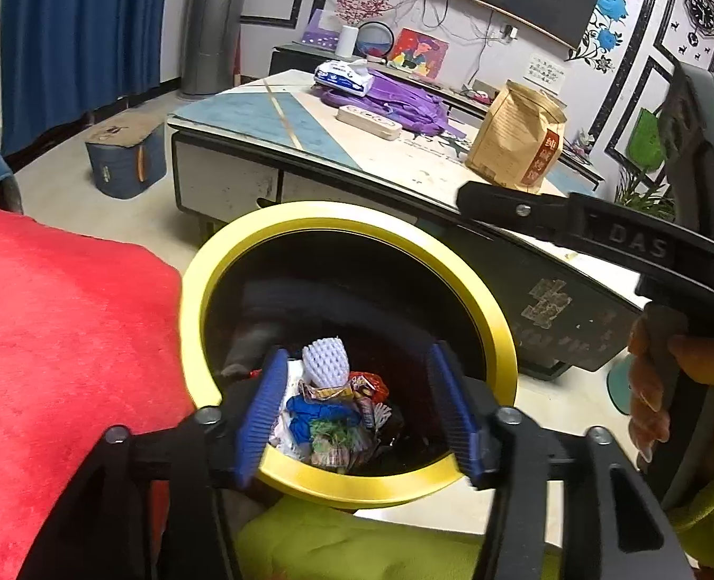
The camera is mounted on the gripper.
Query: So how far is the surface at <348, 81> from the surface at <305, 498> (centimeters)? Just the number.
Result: 92.8
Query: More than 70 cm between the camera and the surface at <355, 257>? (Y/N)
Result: N
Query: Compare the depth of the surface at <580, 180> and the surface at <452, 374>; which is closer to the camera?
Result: surface at <452, 374>
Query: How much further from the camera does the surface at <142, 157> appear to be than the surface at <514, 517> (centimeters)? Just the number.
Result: 86.6
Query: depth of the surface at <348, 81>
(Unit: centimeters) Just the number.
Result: 77.0
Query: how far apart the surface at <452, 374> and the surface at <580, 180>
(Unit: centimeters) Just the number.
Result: 189.0
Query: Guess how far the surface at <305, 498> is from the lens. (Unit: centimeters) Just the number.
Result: 15.2
